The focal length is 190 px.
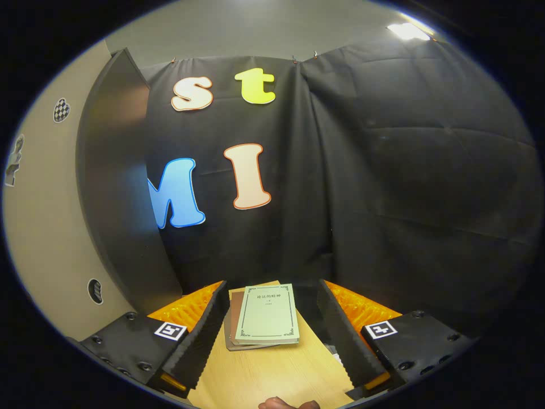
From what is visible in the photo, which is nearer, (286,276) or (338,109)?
(338,109)

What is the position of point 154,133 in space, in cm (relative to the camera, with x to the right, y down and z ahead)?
(-46.8, -32.2, 55.9)

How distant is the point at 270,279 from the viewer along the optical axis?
0.822 metres

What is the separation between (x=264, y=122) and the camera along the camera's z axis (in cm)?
73.0

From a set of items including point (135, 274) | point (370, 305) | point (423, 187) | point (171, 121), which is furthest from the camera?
point (171, 121)

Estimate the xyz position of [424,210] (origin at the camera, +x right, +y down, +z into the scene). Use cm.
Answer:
(50.1, 1.8, 44.5)

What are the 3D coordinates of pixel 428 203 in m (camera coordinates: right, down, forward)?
(0.505, -0.010, 0.429)

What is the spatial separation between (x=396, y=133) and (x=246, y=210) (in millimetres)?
669

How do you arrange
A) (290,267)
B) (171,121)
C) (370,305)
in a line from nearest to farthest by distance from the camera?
(370,305) < (171,121) < (290,267)

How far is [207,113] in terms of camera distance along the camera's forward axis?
2.095 feet

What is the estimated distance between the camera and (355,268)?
701 mm

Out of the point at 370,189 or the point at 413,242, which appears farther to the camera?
the point at 370,189

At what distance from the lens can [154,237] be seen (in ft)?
1.467

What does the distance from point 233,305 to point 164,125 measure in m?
0.818

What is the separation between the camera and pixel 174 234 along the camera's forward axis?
64.5 centimetres

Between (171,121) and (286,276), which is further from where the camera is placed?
(286,276)

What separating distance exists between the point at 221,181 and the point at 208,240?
27.9 centimetres

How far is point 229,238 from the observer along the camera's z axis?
0.734 m

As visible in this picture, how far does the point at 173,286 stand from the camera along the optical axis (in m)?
0.484

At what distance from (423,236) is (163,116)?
3.623 ft

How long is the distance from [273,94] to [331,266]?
98.0 cm

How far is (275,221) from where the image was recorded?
0.795m

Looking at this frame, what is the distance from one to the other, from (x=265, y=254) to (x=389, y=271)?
551 mm
